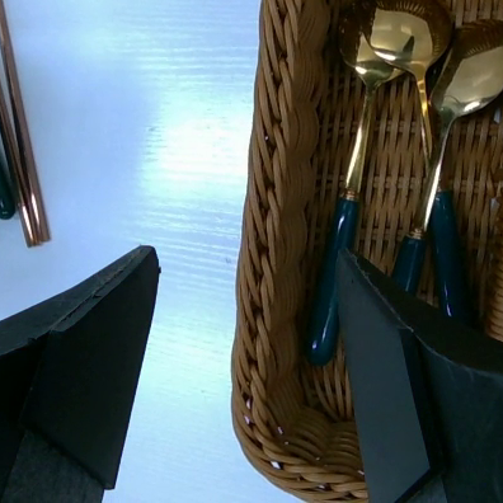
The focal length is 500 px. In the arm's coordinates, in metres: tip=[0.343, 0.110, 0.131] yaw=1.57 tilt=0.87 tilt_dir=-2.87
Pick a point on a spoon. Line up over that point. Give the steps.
Spoon: pixel (485, 52)
Where the gripper would land: (317, 224)
Offset right in the picture ~ 0.075 m
Offset up in the picture ~ 0.078 m
Picture right, in the arm's axes = (cos(yaw), sin(yaw)) = (cos(1.57), sin(1.57)) = (0.001, 1.000)
Picture up, in the arm's axes = (-sin(yaw), cos(yaw)) = (-1.000, 0.001)
Move = offset right * picture right + offset up * picture up = 0.075 * (0.001, 1.000) + 0.078 * (-1.000, 0.001) = (-0.078, 0.075) m
New position = tip + move = (0.343, 0.110) + (-0.078, 0.075) = (0.265, 0.185) m
Length of the move = sqrt((-0.078)**2 + 0.075**2) = 0.108 m
Lined up to begin with (within 0.02 m)? 0.108 >= 0.02, so no
